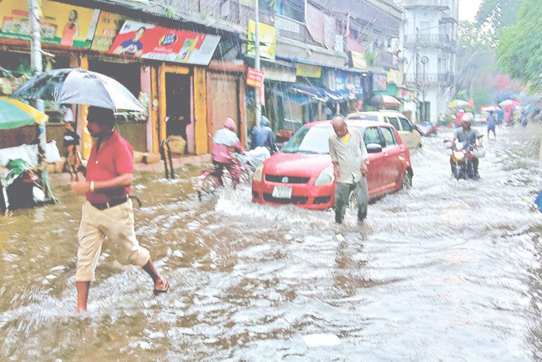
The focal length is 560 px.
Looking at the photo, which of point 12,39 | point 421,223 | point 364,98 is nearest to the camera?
point 421,223

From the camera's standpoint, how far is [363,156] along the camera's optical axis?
26.1 feet

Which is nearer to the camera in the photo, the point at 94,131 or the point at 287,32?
the point at 94,131

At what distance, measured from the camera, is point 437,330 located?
4.28 meters

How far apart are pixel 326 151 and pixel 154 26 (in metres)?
8.27

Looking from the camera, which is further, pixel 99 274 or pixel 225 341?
pixel 99 274

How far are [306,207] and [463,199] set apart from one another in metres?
3.86

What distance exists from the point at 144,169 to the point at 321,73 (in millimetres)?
14869

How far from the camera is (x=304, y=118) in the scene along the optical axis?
27.7 m

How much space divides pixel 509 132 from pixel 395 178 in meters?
33.6

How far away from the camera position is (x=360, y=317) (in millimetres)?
4645

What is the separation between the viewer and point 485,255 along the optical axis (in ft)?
21.5

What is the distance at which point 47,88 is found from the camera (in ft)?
22.1

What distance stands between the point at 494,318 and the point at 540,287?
1.15m

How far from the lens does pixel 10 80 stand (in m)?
10.9

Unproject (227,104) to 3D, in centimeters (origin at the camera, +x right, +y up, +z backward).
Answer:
(-163, 284, -2089)

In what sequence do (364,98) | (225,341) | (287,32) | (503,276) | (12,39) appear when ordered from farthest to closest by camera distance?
(364,98)
(287,32)
(12,39)
(503,276)
(225,341)

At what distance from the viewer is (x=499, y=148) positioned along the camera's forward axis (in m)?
25.5

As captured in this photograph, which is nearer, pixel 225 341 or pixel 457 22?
pixel 225 341

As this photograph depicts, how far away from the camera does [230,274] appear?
19.8 feet

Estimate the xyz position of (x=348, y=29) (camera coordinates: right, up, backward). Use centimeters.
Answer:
(435, 855, -3169)

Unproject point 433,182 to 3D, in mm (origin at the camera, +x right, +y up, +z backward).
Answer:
(3906, -38, -13469)

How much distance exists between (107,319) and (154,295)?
26.5 inches
